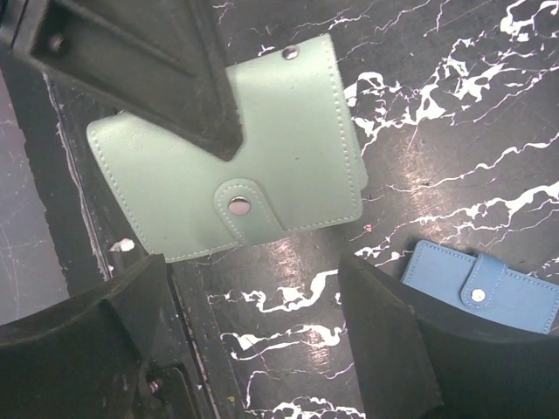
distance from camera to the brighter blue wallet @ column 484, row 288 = 0.29 metres
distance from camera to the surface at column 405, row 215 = 0.32 metres
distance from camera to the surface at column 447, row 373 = 0.07 metres
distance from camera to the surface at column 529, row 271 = 0.30 metres
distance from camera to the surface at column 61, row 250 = 0.39 metres
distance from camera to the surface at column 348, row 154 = 0.16 metres
